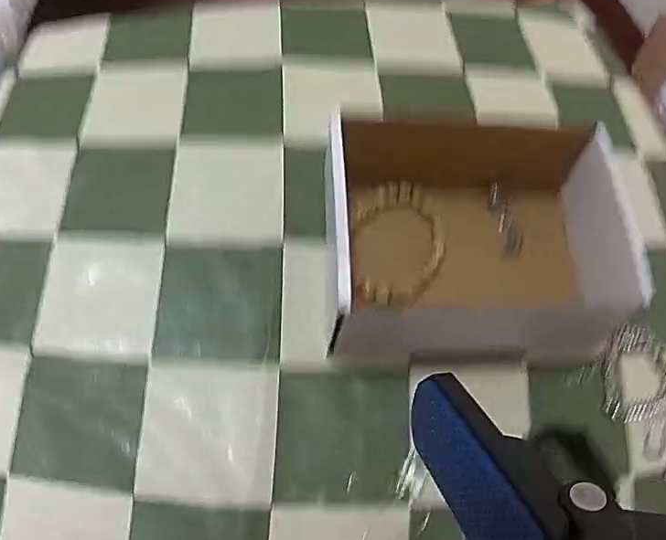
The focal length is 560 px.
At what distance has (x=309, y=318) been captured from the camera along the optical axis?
327mm

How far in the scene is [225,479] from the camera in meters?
0.282

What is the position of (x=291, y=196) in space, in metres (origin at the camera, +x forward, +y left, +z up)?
(0.362, 0.027, 0.047)

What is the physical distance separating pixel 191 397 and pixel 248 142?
179 millimetres

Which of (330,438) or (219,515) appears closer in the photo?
(219,515)

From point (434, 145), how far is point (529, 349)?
0.134m

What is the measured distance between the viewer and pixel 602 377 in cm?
32.9

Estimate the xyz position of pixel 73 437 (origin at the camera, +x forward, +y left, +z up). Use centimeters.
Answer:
(27.9, 13.8, -9.7)

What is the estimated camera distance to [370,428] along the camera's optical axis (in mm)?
303

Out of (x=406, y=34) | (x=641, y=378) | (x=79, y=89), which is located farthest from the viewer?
(x=406, y=34)

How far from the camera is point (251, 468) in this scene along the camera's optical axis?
286 mm

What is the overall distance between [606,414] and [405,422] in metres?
0.136

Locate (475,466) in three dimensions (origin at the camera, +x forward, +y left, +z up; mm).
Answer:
(93, -27, -34)

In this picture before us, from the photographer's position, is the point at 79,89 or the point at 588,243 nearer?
the point at 588,243

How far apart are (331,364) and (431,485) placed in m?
0.091

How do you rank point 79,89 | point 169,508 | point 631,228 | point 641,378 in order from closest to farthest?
point 169,508 < point 631,228 < point 641,378 < point 79,89

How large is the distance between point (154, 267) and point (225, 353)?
0.071 metres

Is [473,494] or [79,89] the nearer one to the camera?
[473,494]

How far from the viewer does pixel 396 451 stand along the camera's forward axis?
0.299 meters

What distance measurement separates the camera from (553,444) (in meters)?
0.307

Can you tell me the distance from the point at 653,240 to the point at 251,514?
335 mm

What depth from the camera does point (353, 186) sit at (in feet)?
1.193

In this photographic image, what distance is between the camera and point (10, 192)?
341 mm
